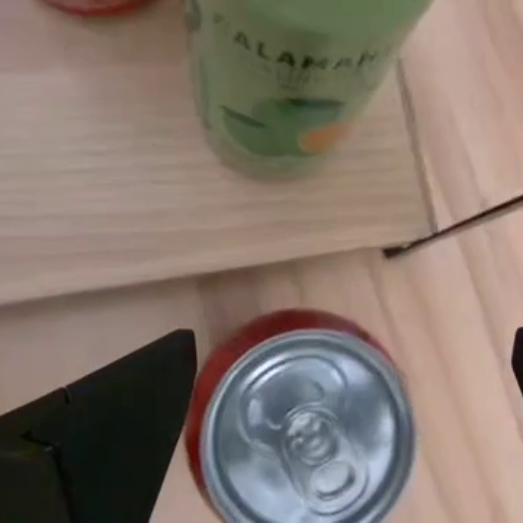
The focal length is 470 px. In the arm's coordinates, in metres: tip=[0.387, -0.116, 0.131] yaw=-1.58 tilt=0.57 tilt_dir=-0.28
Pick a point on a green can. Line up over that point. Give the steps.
Green can: pixel (292, 73)
Spot straight below the gripper: (349, 345)
Gap right in the image ~ -0.018 m
Gap up in the image ~ 0.068 m
Image right, in the arm's axes = (cos(yaw), sin(yaw)) = (cos(-1.58), sin(-1.58)) = (-0.009, -1.000)
Image up, in the arm's axes = (-sin(yaw), cos(yaw)) = (1.000, -0.009)
Move = gap right * image right + gap up * image up = -0.018 * (-0.009, -1.000) + 0.068 * (1.000, -0.009) = (0.068, 0.017) m
Target = tip + move = (0.387, -0.116) + (0.068, 0.017) = (0.455, -0.099) m
Distance to move = sqrt(0.068**2 + 0.017**2) = 0.070 m
Lined up to begin with (within 0.02 m)? 0.070 >= 0.02, so no
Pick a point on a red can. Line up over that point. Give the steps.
Red can: pixel (307, 423)
Spot straight below the gripper: (349, 345)
Gap right in the image ~ -0.011 m
Gap up in the image ~ -0.019 m
Image right, in the arm's axes = (cos(yaw), sin(yaw)) = (cos(-1.58), sin(-1.58)) = (-0.009, -1.000)
Image up, in the arm's axes = (-sin(yaw), cos(yaw)) = (1.000, -0.009)
Move = gap right * image right + gap up * image up = -0.011 * (-0.009, -1.000) + (-0.019) * (1.000, -0.009) = (-0.019, 0.011) m
Target = tip + move = (0.387, -0.116) + (-0.019, 0.011) = (0.368, -0.105) m
Distance to move = sqrt((-0.019)**2 + 0.011**2) = 0.022 m
Lined up to begin with (within 0.02 m)? 0.022 >= 0.02, so no
